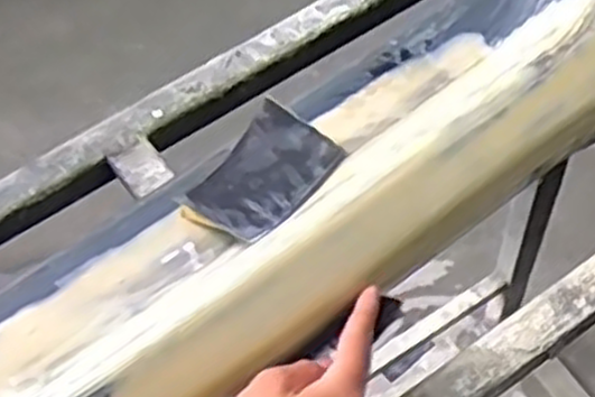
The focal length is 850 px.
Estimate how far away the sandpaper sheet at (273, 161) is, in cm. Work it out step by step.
Edges: (302, 119), (212, 228)
True size ~ 10.1 cm
Size in pixels = sqrt((302 - 212)**2 + (228 - 119)**2) = 141 px
Distance = focal length * true size / size in pixels = 850 * 10.1 / 141 = 60.9 cm
